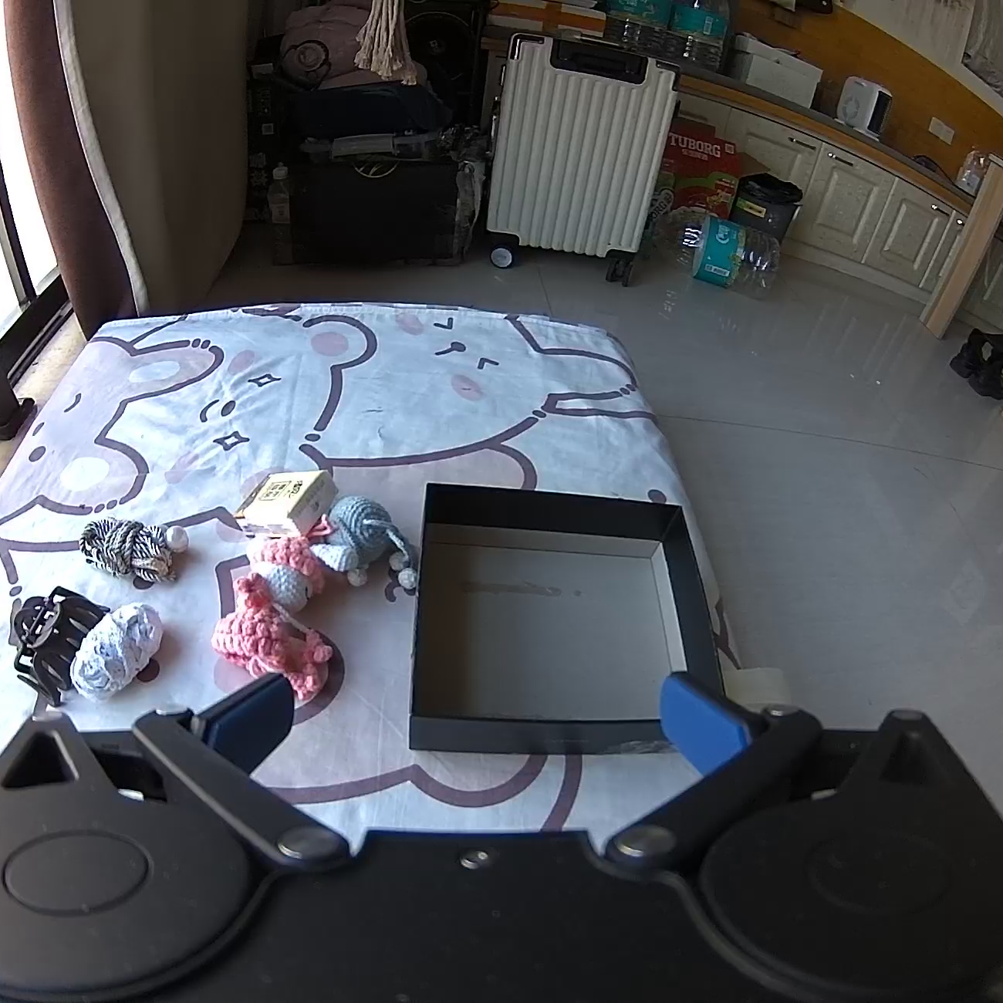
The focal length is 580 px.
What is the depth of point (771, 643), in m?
0.63
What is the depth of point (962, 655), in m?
0.64
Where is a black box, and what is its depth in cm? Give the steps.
Location: (557, 607)
Endpoints: (416, 615), (712, 636)
Span in the image = √((712 - 416)² + (636 - 615)²) = 297 px
Real span ≈ 20.9 cm
Depth = focal length · real span / span in the image = 580 · 20.9 / 297 = 40.8 cm
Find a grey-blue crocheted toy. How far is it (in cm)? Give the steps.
Location: (364, 531)
Endpoints: (326, 514), (417, 583)
Span in the image = √((417 - 326)² + (583 - 514)²) = 114 px
Real span ≈ 8.3 cm
Depth = focal length · real span / span in the image = 580 · 8.3 / 114 = 42.2 cm
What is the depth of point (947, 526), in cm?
81.8
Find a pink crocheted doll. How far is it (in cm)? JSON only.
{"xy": [258, 639], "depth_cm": 34.0}
